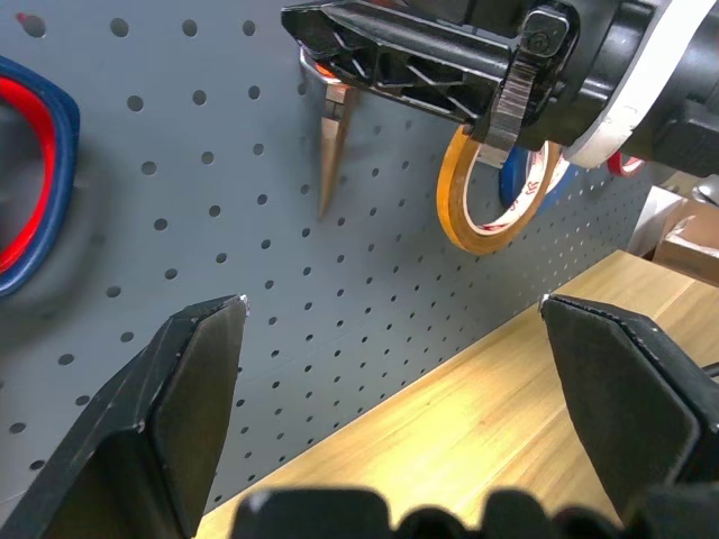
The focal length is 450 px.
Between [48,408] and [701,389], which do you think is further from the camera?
[48,408]

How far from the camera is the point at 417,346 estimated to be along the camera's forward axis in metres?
0.37

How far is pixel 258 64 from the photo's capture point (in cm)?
18.0

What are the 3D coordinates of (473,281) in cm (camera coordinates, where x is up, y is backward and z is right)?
(-0.7, -37.9, 9.7)

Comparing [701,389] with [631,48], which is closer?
[701,389]

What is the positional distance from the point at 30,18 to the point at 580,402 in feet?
0.60

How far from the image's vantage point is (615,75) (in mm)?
121

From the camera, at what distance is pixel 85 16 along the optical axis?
0.459 ft

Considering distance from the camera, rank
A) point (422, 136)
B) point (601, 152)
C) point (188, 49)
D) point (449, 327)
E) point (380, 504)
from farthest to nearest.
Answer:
1. point (449, 327)
2. point (422, 136)
3. point (188, 49)
4. point (601, 152)
5. point (380, 504)

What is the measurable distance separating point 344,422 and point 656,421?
0.30 meters

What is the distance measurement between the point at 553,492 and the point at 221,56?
0.33 metres

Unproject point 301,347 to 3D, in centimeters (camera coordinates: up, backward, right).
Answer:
(-4.6, -27.6, -3.6)

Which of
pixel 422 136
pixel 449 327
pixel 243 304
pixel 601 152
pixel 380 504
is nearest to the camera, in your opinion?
pixel 380 504

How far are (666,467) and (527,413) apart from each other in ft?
1.06

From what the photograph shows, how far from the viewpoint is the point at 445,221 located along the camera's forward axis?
0.26 m

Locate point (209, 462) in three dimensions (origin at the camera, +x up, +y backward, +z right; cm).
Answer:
(-3.4, -8.0, -2.7)

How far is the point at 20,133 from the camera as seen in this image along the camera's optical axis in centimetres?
14.0

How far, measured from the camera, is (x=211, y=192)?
192 millimetres

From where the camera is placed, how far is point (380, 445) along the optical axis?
331 millimetres

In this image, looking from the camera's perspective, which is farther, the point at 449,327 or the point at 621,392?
the point at 449,327

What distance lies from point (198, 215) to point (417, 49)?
0.12 m

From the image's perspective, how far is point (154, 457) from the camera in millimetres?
63

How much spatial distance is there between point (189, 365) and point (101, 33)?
0.434 feet
